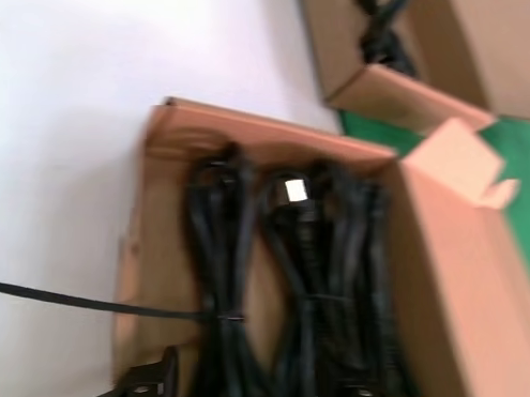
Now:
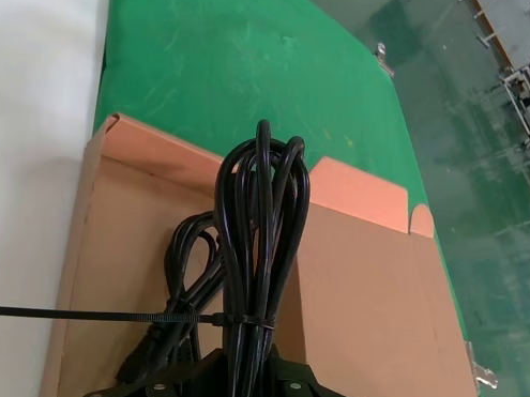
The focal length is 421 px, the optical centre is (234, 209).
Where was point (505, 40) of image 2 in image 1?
out of view
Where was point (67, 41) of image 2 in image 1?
out of view
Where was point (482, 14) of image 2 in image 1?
out of view
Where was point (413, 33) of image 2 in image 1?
out of view
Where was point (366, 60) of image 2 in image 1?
out of view
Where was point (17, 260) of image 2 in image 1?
out of view
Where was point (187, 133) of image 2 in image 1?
out of view
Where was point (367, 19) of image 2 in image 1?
out of view
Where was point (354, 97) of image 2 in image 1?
out of view
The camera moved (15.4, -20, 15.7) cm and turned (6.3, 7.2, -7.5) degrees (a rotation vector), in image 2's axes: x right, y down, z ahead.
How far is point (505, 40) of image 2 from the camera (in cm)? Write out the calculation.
In image 1: out of view, so can't triangulate
Depth by eye ≈ 508.6 cm
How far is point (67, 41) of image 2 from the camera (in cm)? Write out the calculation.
In image 1: out of view, so can't triangulate
Depth by eye ≈ 37.7 cm
